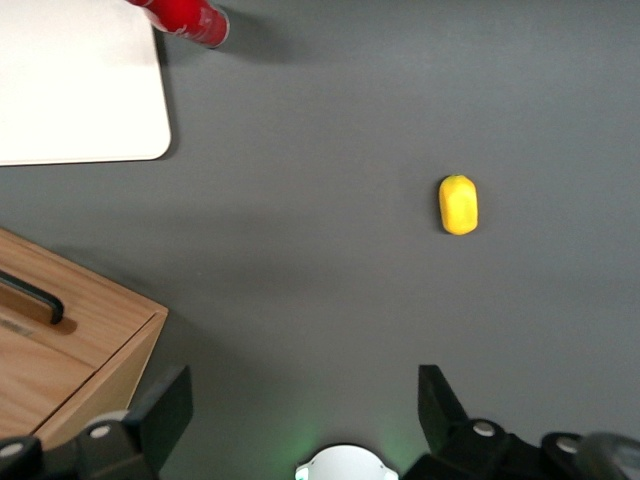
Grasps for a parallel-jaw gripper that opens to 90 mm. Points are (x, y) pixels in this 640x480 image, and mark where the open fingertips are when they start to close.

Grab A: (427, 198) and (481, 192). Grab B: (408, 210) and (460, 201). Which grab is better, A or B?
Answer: A

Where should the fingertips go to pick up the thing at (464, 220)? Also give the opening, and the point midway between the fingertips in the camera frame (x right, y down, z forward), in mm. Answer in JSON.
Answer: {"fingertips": [[427, 194], [483, 210]], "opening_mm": 79, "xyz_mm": [176, -51, 520]}

